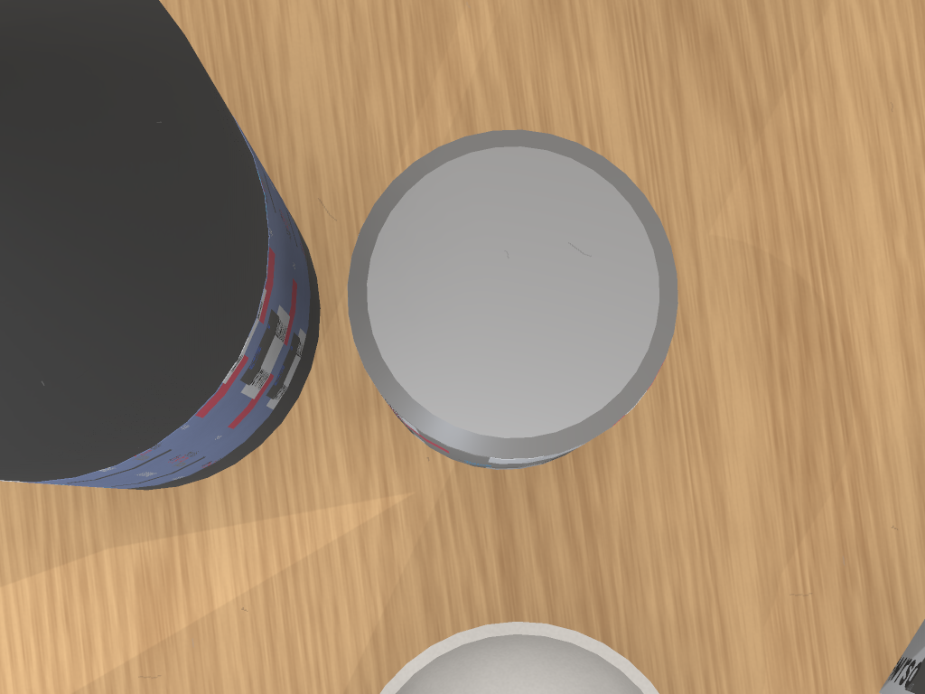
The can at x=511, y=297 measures 6.5cm across.
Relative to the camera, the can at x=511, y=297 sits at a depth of 47.1cm.
